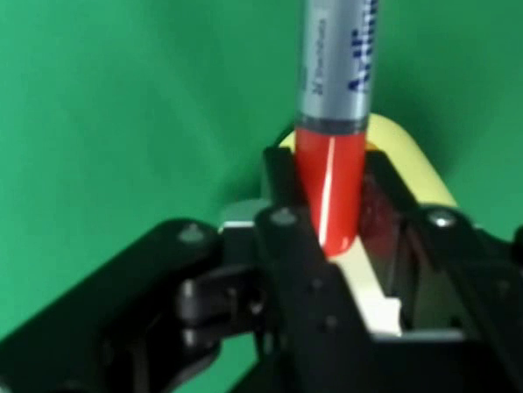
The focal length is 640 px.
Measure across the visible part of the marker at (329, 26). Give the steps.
Actual span ≈ 1.6 cm
Edges: (303, 25), (376, 28)
Span in pixels = sqrt((376 - 303)^2 + (28 - 25)^2) = 73 px
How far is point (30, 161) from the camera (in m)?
0.327
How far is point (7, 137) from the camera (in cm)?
31.8
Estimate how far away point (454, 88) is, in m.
0.328
